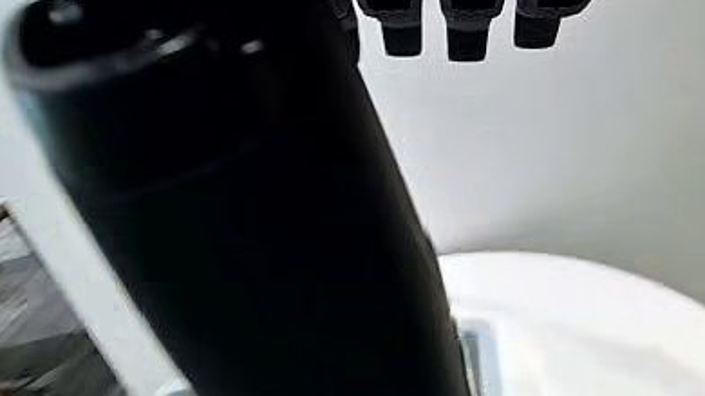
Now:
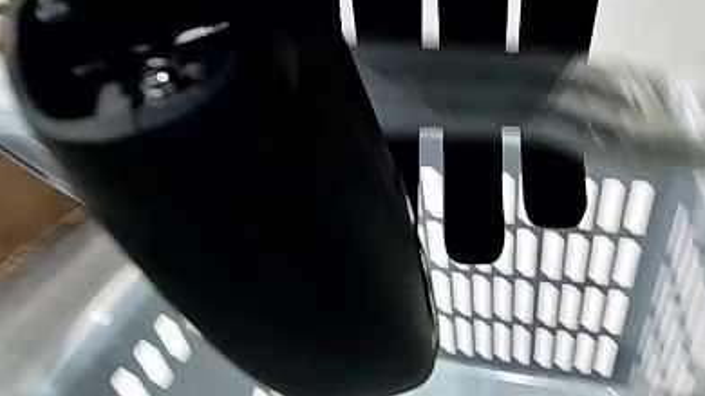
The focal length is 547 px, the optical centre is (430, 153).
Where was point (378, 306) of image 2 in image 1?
on the gripper
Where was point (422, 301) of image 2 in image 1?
on the gripper
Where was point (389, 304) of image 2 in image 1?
on the gripper
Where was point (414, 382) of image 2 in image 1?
on the gripper
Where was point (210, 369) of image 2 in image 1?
out of view
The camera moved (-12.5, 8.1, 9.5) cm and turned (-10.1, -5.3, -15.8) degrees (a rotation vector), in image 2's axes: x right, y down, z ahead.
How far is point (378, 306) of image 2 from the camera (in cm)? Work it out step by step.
Same point in image 1: it moves with the camera, so can't triangulate
Estimated depth ≈ 7.8 cm
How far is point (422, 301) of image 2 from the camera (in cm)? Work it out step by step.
Same point in image 1: it moves with the camera, so can't triangulate
Estimated depth ≈ 9.0 cm
